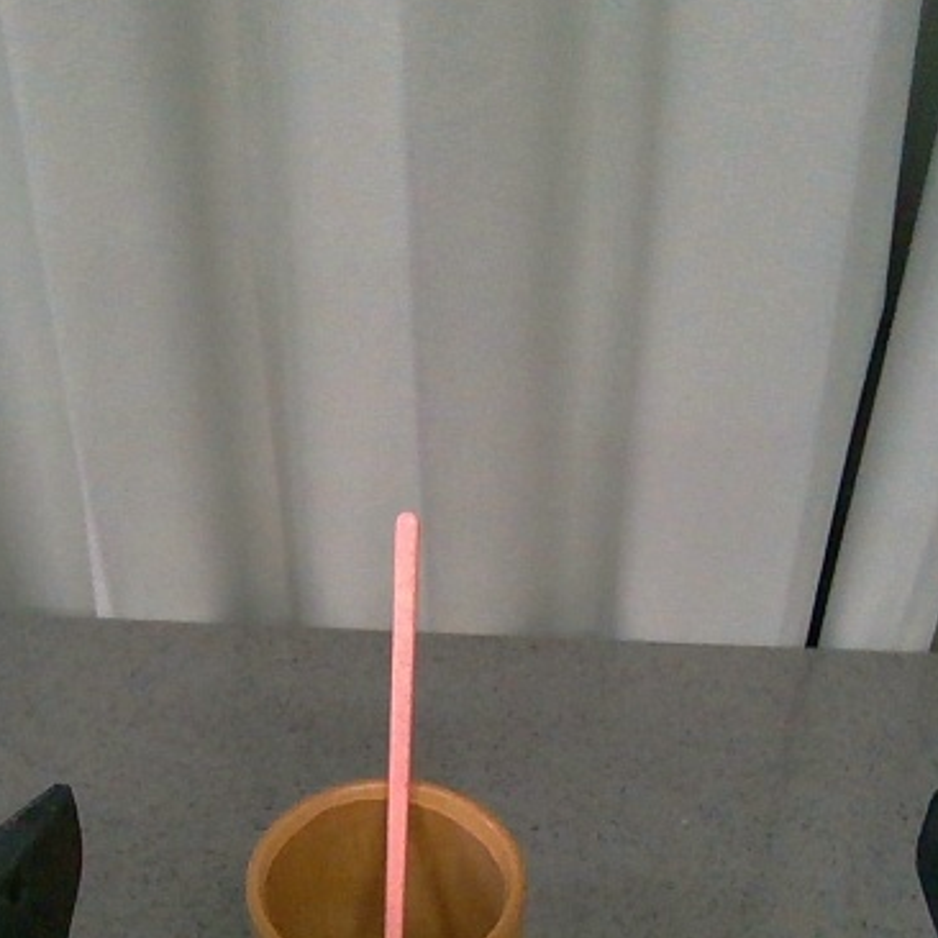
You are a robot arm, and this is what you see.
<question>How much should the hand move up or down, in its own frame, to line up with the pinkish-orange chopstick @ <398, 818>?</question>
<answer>153 mm down.</answer>
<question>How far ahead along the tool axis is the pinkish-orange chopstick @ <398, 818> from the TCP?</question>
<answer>164 mm.</answer>
